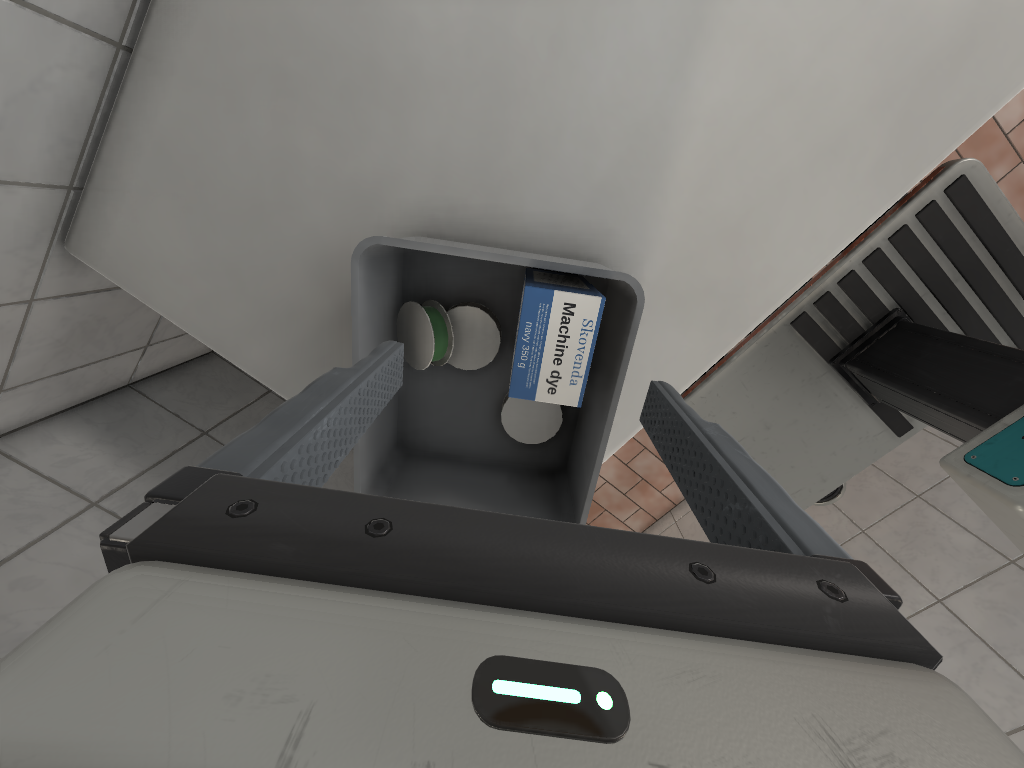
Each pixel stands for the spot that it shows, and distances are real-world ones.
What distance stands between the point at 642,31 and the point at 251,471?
436 mm

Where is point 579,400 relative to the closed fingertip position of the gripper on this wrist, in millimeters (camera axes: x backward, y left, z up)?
(-109, -48, -14)

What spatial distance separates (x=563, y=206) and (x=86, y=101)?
44.4cm

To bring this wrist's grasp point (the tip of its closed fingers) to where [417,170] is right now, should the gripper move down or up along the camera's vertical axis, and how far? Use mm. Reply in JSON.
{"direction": "up", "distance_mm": 206}

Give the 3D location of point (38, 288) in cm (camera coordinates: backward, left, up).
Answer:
(-43.7, 52.6, 10.6)

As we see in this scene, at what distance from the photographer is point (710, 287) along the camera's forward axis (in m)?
0.410

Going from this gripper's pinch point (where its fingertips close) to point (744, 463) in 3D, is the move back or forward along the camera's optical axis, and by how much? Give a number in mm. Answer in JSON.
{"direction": "back", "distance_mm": 75}

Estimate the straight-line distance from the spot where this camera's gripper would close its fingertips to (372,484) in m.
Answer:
0.274

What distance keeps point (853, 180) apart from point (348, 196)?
484 mm

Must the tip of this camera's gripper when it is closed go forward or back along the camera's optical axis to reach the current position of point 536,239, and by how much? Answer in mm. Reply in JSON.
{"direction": "forward", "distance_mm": 191}

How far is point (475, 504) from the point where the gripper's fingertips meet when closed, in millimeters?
254

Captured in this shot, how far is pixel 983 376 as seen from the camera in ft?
1.544

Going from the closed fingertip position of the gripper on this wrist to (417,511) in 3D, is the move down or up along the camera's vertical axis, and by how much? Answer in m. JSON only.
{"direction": "down", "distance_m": 0.025}

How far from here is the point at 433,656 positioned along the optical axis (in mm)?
50

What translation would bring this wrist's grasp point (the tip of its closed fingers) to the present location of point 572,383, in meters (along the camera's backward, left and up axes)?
(-0.104, -0.041, 0.000)

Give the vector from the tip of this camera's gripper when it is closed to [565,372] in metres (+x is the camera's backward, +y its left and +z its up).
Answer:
(-0.101, -0.035, 0.008)

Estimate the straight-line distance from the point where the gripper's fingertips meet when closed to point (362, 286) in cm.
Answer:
17.9

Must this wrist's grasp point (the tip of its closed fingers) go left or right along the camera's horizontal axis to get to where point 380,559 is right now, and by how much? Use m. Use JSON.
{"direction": "left", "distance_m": 0.028}

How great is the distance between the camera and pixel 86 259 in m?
0.424

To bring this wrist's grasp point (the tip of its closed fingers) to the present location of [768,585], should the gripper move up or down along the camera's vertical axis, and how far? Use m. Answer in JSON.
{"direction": "down", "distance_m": 0.037}
